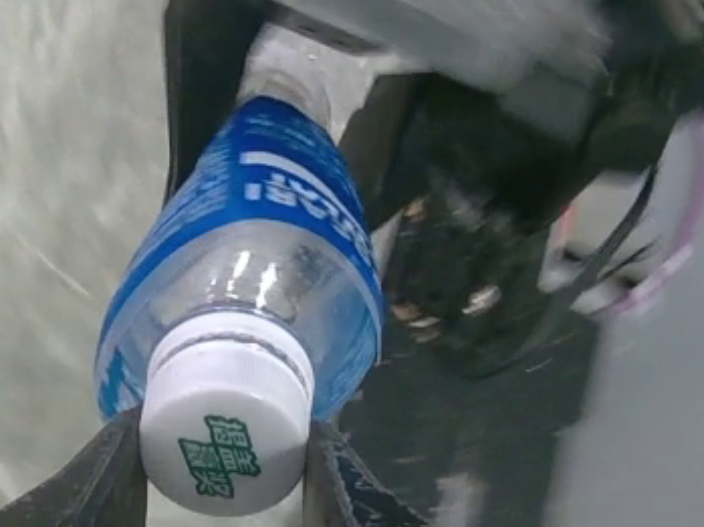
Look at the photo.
After mirroring the image top-to-bottom, is the bottle at column 241, row 330 on the right or left side?
left

Is the bottle at column 241, row 330 closest to the right or left edge of the photo?
left

